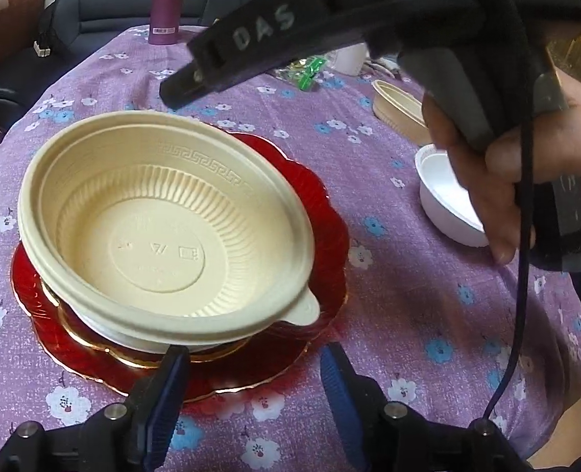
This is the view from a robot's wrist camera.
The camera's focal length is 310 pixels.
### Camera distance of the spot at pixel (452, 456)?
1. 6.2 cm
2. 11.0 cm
1

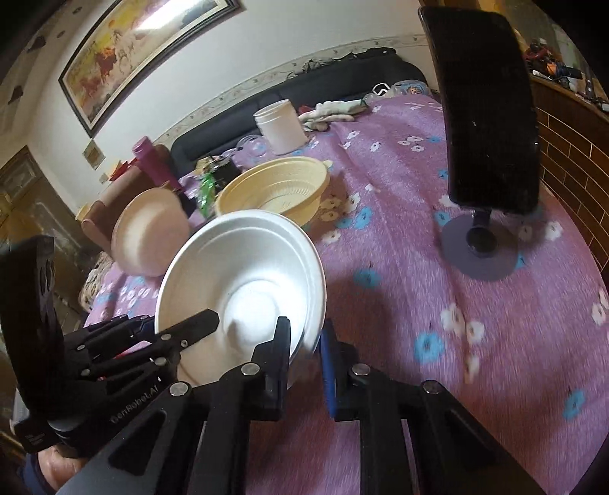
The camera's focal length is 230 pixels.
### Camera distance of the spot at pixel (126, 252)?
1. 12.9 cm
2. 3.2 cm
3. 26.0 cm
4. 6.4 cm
3

